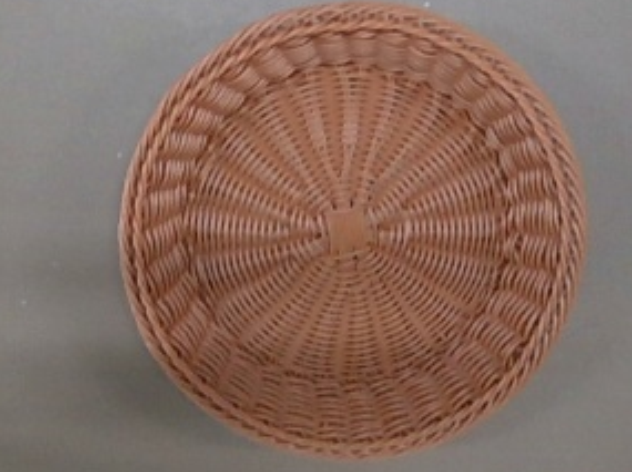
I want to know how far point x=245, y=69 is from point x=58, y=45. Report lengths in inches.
5.3 in
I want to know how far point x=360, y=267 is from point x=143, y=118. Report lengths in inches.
7.0 in
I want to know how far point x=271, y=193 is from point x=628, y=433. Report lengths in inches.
12.3 in
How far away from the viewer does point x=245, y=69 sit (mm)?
533 mm
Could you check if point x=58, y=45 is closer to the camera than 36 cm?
No
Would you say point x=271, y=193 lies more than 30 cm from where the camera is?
Yes
